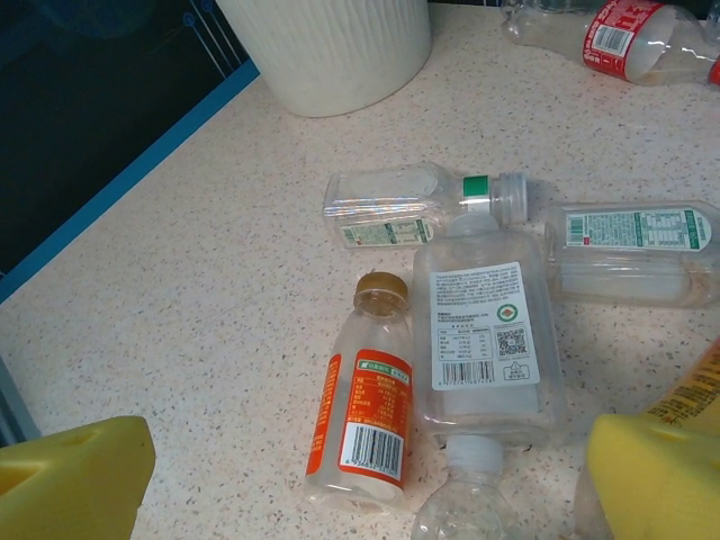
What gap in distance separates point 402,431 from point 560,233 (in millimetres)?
160

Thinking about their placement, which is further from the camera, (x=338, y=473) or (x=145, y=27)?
(x=145, y=27)

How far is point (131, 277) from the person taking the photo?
0.482 metres

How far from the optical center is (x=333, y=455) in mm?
240

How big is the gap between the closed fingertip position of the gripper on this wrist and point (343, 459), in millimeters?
158

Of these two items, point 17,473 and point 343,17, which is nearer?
point 17,473

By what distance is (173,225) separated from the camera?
511 mm

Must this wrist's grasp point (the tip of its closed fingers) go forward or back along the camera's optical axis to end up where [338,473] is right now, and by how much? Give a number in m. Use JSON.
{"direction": "forward", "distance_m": 0.141}

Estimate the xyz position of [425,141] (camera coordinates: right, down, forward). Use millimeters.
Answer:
(67, -139, 460)

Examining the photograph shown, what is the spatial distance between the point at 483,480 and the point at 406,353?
8.6 cm

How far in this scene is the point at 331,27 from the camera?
432 mm

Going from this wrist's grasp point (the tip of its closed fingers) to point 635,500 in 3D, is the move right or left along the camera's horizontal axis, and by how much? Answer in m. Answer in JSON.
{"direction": "right", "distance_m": 0.048}

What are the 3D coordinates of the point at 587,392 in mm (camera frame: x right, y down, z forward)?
(144, 75, 279)

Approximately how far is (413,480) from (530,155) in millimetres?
298

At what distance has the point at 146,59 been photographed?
0.614 m

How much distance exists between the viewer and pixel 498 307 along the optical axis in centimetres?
27.4

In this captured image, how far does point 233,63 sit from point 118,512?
2.474ft

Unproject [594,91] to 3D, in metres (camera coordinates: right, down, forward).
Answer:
(0.227, -0.178, 0.425)

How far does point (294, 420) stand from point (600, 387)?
0.694 ft

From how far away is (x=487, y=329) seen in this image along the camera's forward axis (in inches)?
10.60

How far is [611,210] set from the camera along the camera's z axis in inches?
11.01

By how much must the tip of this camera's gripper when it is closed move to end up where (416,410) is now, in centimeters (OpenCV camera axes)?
(3.1, 4.4, 16.1)

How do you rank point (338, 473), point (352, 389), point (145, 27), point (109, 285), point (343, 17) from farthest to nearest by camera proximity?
point (145, 27)
point (109, 285)
point (343, 17)
point (352, 389)
point (338, 473)

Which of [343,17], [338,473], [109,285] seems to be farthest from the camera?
[109,285]

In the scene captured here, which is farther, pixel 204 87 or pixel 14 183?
pixel 204 87

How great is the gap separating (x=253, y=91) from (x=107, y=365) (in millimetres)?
422

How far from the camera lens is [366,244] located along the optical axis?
383 millimetres
